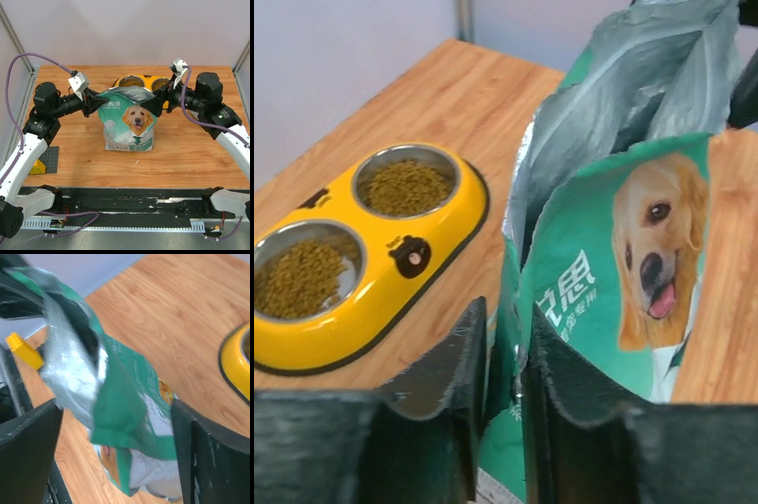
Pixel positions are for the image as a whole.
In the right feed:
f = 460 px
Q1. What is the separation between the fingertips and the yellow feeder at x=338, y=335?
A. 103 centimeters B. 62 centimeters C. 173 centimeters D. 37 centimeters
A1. D

